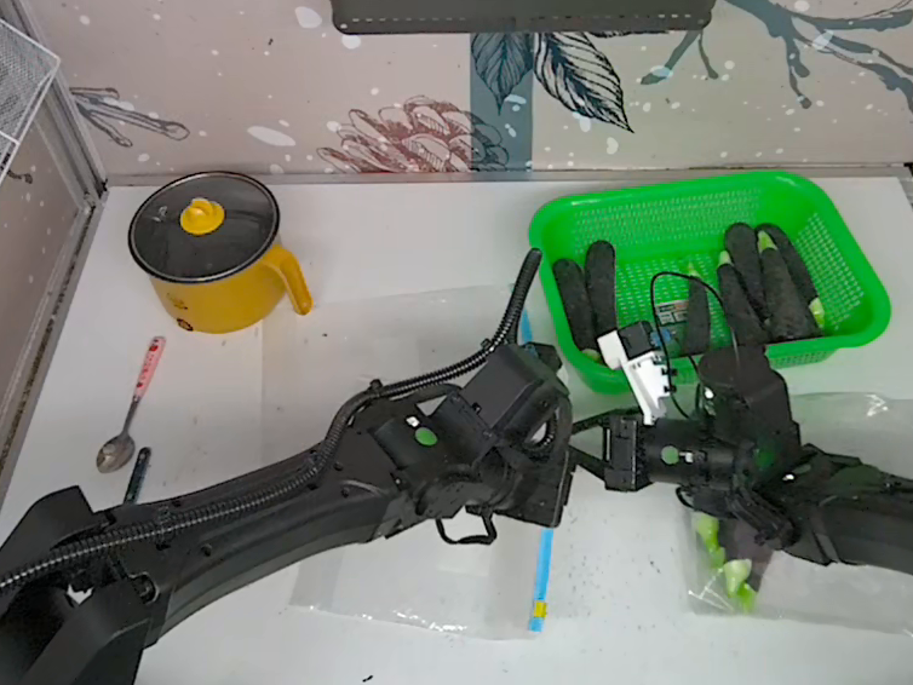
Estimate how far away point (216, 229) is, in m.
1.01
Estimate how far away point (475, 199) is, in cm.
125.4
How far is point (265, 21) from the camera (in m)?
1.08
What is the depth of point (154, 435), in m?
0.99
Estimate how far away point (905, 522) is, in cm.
57.1
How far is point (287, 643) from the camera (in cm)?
85.0
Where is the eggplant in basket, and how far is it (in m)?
(796, 309), 1.014 m
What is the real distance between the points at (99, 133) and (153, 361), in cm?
37.1
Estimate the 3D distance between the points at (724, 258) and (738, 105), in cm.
23.5
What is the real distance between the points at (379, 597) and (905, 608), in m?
0.51
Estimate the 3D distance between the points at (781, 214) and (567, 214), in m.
0.27
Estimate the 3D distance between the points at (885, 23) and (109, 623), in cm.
107.6
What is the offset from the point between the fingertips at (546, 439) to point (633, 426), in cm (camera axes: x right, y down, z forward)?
6.7, -3.0, -8.6
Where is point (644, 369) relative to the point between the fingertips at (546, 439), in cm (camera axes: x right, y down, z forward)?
8.6, -7.2, -3.9
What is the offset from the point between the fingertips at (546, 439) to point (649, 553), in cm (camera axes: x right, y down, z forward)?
10.9, 12.5, 4.9
